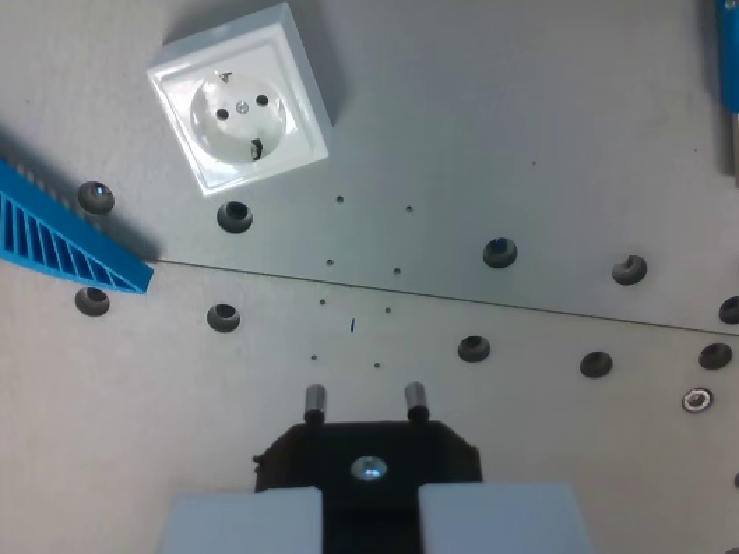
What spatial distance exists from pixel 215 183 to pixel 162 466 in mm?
214

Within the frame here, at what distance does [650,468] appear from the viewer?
0.53 m

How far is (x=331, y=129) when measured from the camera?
0.41m

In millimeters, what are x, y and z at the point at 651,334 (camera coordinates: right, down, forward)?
(155, 32, 480)

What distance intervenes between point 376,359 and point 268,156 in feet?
0.51

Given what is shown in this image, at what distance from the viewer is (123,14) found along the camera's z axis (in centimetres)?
38.5

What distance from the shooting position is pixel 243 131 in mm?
380

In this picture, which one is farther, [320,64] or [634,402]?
[634,402]

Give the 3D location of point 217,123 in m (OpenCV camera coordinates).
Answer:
(-0.067, -0.068, 0.376)

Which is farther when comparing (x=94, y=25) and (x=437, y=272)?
(x=437, y=272)

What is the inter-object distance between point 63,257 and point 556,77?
9.86 inches

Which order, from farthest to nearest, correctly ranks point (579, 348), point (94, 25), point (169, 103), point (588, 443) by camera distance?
1. point (588, 443)
2. point (579, 348)
3. point (94, 25)
4. point (169, 103)

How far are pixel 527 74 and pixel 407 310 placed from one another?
138 millimetres

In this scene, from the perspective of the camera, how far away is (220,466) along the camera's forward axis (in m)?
0.51

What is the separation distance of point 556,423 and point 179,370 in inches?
8.69

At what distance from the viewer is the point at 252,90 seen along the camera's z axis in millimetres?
368

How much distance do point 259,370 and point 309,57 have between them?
17.8cm

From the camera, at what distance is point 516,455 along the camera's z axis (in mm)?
517

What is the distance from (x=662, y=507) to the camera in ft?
1.78

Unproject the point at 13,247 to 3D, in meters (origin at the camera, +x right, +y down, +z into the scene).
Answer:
(-0.171, -0.014, 0.408)

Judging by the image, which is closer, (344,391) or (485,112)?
(485,112)

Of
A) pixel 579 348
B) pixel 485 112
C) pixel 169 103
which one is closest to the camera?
pixel 169 103

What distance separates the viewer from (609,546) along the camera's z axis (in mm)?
556
